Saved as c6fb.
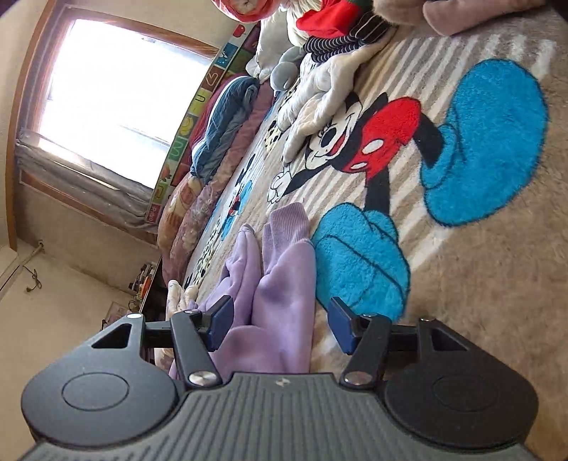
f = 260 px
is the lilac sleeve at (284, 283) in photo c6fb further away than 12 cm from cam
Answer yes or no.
Yes

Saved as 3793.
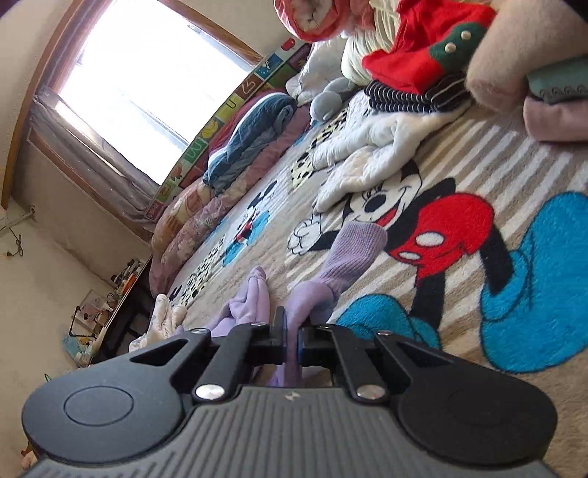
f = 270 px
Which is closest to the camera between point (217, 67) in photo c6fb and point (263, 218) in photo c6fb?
Point (263, 218) in photo c6fb

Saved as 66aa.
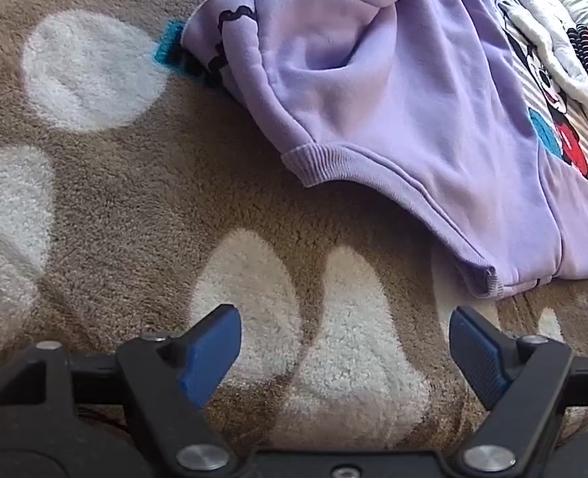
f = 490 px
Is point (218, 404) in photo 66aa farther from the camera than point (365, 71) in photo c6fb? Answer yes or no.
No

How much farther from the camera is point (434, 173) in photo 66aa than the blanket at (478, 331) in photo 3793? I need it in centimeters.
16.8 cm

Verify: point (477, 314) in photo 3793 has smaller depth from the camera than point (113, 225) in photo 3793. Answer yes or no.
Yes

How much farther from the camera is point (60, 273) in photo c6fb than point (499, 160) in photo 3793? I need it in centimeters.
177.7 cm

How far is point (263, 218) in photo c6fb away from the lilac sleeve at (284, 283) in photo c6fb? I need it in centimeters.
23.0 cm

